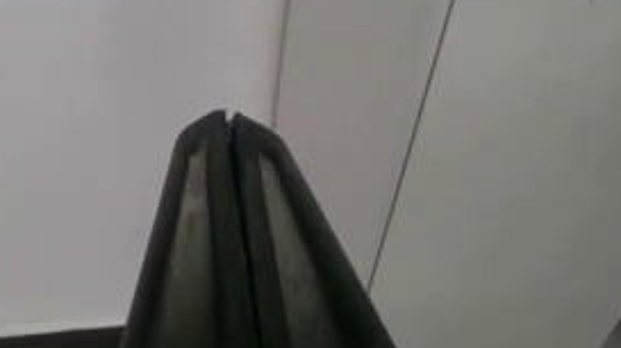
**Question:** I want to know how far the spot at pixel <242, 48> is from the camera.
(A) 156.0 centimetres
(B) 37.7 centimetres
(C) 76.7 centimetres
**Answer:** C

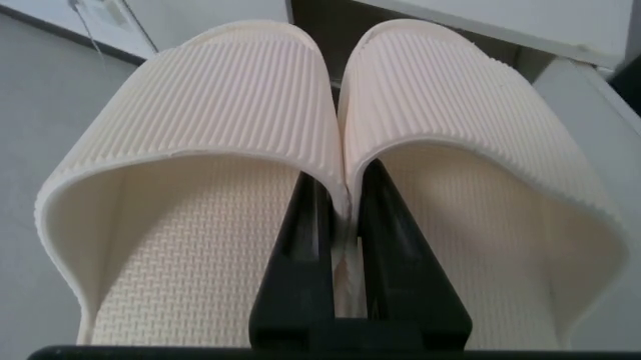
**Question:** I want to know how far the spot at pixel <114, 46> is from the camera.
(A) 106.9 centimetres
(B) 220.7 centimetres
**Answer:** A

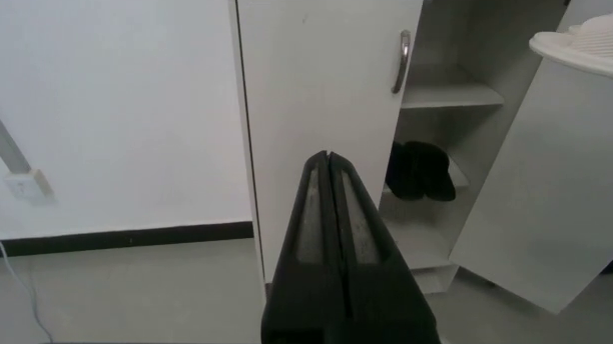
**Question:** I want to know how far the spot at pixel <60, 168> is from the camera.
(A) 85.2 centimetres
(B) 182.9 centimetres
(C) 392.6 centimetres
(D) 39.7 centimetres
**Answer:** A

